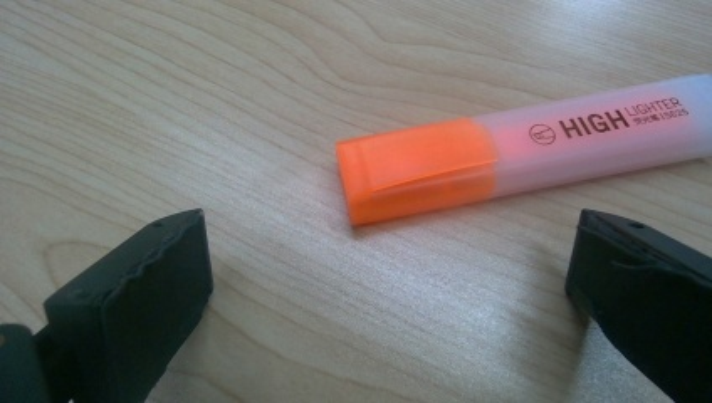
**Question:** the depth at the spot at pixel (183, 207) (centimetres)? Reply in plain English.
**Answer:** Looking through the camera, the spot at pixel (183, 207) is about 10.7 cm away.

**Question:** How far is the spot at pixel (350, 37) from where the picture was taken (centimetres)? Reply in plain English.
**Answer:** The estimated depth of the spot at pixel (350, 37) from the camera is 13.8 cm.

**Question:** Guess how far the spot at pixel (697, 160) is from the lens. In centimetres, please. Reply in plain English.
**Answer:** The camera sees the spot at pixel (697, 160) at a depth of 11.3 cm.

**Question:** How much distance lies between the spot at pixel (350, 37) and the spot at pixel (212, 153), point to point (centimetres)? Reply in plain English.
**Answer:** Measured point to point, the spot at pixel (350, 37) and the spot at pixel (212, 153) are 6.8 cm apart.

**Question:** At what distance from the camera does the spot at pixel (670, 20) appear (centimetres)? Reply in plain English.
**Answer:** In camera coordinates, the spot at pixel (670, 20) has a depth of 14.1 cm.

